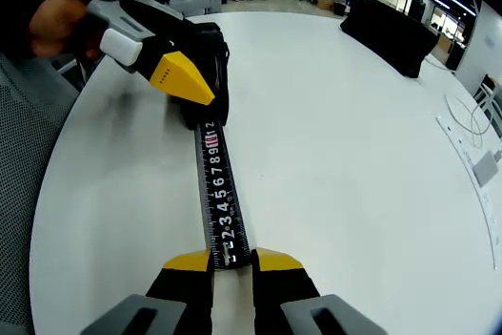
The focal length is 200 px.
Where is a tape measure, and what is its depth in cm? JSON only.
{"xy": [226, 235], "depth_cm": 11.7}
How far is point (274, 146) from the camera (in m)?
0.17
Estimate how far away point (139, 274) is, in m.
0.11
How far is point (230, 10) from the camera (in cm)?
284.1
